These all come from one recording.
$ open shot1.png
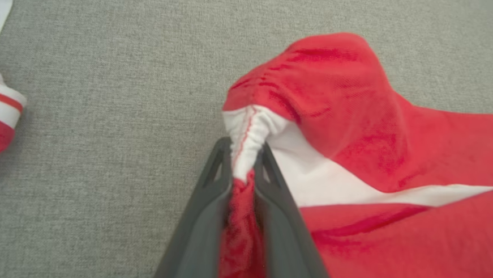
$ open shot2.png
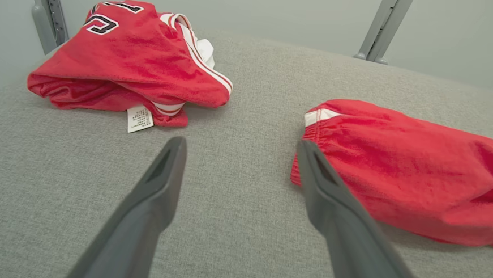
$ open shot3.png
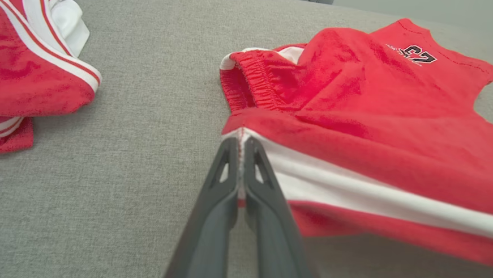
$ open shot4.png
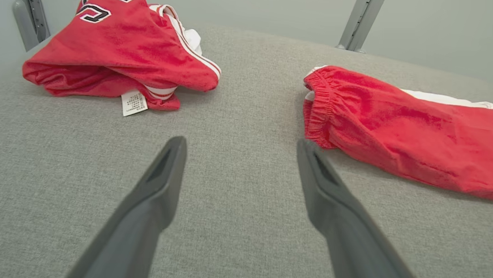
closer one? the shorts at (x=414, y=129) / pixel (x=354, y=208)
Pixel (x=354, y=208) is closest.
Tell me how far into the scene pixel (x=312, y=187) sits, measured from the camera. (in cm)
Somewhere near 8.7 centimetres.
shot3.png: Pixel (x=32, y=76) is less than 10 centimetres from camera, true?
no
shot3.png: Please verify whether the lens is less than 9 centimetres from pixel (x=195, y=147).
no
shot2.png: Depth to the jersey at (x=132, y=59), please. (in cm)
Looks like 25.0 centimetres.
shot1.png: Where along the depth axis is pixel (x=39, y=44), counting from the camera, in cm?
The camera is 16.0 centimetres from pixel (x=39, y=44).
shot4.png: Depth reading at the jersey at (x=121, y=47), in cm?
Close to 26.2 centimetres.
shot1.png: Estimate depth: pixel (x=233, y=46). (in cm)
I'd estimate 19.3 centimetres.
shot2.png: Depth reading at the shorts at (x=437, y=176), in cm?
It's roughly 20.9 centimetres from the lens.
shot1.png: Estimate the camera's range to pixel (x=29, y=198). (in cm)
13.0 centimetres from the camera.
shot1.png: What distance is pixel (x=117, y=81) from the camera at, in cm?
I'd estimate 16.2 centimetres.
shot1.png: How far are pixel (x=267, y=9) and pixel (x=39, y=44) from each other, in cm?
Approximately 16.2 centimetres.
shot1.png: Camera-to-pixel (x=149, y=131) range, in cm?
Roughly 15.6 centimetres from the viewpoint.
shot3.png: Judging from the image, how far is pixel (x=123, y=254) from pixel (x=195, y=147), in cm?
It comes to 8.8 centimetres.
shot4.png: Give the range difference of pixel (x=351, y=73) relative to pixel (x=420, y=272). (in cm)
Pixel (x=351, y=73) sits 7.0 centimetres further back.
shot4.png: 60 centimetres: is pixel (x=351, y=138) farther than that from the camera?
no
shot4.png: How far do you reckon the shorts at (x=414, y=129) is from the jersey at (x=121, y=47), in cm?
The distance is about 30.3 centimetres.
